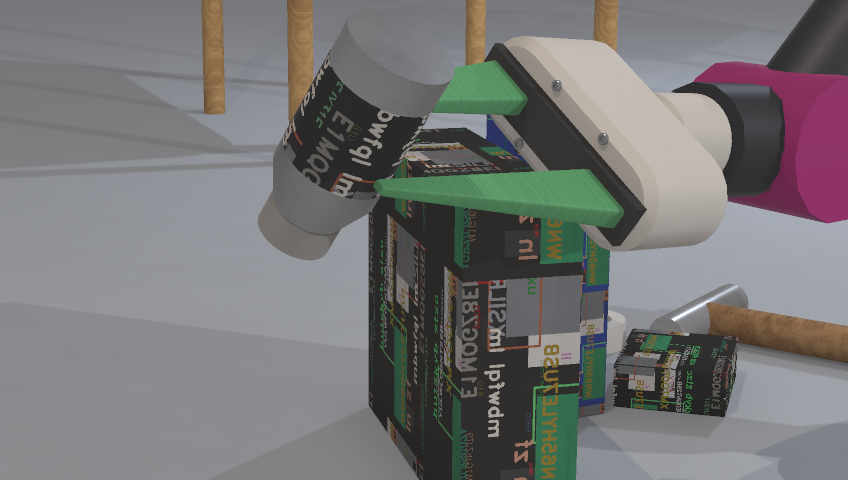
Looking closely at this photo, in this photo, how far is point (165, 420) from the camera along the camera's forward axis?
3.152ft

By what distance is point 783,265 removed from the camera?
1338 mm

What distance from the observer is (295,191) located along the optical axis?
1.896ft

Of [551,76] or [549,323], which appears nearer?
[551,76]

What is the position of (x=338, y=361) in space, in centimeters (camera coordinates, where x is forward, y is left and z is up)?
(107.6, 5.8, -8.3)

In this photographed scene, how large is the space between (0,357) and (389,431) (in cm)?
30.7

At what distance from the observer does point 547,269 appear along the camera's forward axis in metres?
0.77

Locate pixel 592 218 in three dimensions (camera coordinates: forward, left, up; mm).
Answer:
(635, -68, 9)

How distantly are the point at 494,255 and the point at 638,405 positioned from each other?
0.26 meters

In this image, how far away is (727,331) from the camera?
111.2 centimetres

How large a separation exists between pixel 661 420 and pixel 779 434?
71 millimetres

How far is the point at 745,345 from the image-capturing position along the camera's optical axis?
3.664 ft

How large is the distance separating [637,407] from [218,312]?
14.01 inches

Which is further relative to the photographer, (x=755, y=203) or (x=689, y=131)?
(x=755, y=203)

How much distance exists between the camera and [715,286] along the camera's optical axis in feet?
4.17

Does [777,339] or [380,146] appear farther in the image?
[777,339]

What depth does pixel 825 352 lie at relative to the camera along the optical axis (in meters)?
1.07
